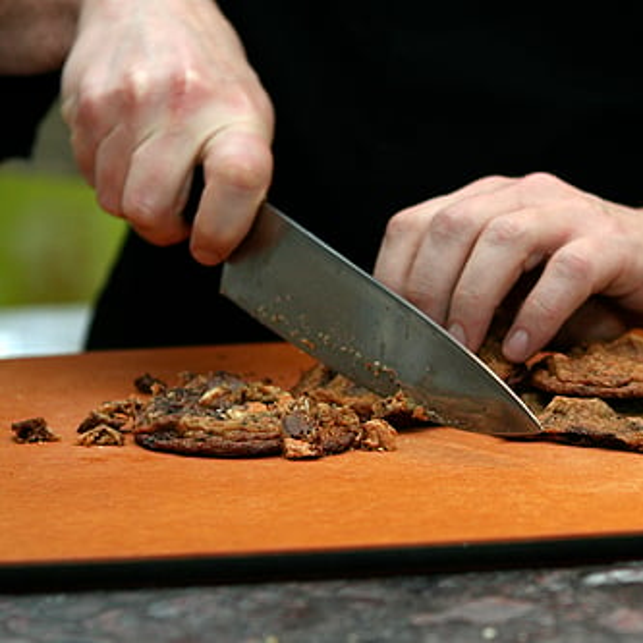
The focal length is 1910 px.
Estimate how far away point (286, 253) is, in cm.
96.4
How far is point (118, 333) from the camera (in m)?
1.340
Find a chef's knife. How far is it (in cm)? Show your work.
Location: (363, 329)
Opposite edges: (240, 248), (530, 433)
Apparent size = sqrt((530 - 240)**2 + (433 - 248)**2) = 344 px
Real size ~ 16.9 cm
Depth = focal length * real size / apparent size = 1910 * 16.9 / 344 = 93.8 cm
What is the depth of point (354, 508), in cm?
78.0
